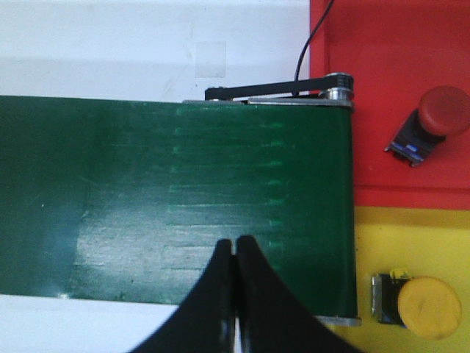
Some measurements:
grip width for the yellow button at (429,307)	3.8 centimeters
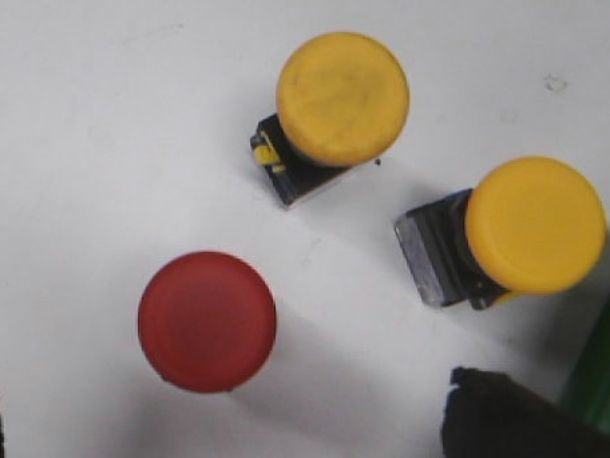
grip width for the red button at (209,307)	3.8 centimeters
